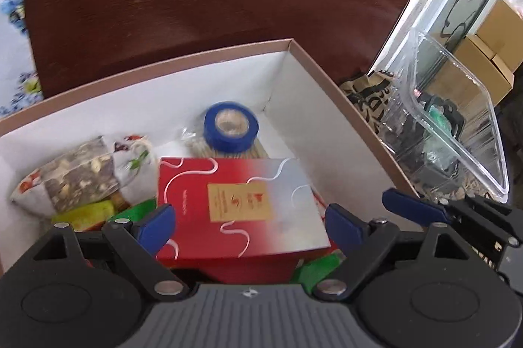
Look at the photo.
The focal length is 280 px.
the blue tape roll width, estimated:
55 mm
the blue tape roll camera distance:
272 mm
